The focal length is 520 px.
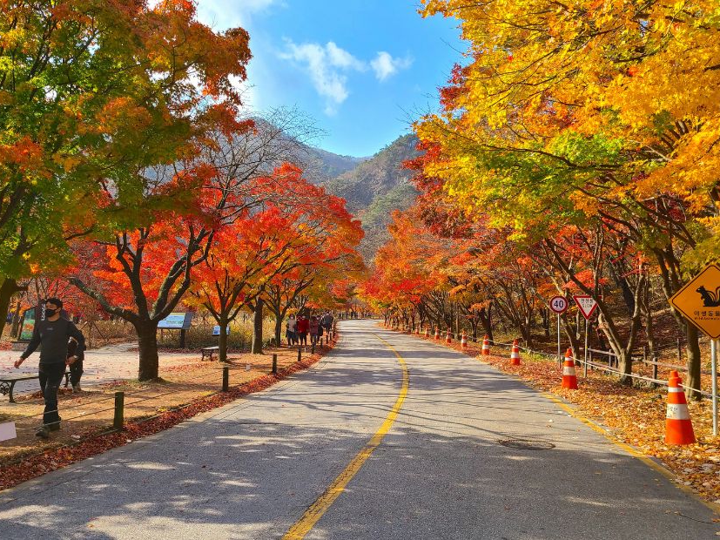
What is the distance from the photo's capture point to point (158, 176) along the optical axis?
521 inches

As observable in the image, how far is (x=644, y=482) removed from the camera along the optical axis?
5.88m

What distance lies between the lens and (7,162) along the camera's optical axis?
708cm

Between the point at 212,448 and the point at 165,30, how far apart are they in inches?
283

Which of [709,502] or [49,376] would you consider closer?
[709,502]

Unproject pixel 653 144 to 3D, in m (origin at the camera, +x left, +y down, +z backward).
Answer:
(-5.39, -2.31, -9.67)

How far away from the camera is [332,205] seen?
20.9m

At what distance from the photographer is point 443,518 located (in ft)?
15.2

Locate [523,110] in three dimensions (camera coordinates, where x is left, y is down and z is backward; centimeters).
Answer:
(-301, -294, -965)

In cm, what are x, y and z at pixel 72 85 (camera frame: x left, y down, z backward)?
(474, -304, -853)

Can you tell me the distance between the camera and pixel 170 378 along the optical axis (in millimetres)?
16467

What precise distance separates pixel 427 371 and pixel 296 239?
7.79 meters

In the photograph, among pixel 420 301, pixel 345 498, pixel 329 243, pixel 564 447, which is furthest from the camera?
pixel 420 301

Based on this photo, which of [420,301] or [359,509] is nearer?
[359,509]

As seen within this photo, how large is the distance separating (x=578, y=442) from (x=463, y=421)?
6.89 ft

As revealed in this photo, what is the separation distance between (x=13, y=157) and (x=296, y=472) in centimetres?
541

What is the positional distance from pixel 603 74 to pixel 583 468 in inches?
231

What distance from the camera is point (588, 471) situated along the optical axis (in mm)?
6264

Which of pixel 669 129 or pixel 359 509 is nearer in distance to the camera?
pixel 359 509

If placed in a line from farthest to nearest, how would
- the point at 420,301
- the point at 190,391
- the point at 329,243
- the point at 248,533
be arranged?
the point at 420,301, the point at 329,243, the point at 190,391, the point at 248,533

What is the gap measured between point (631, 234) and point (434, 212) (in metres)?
9.49

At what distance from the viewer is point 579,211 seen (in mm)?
10573

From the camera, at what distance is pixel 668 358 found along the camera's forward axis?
84.8ft
